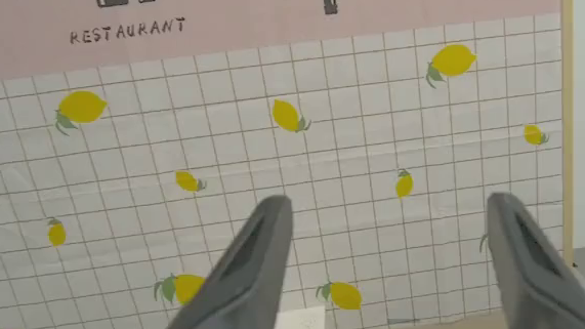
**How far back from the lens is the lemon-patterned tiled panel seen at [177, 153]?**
Somewhere near 33.8 in.

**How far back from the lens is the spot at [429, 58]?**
Somewhere near 31.4 in.

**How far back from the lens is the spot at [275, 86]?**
Somewhere near 32.4 in.

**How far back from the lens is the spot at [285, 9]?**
Somewhere near 31.1 in.

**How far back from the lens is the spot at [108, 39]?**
Somewhere near 32.1 in.

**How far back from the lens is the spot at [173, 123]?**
Somewhere near 33.3 in.

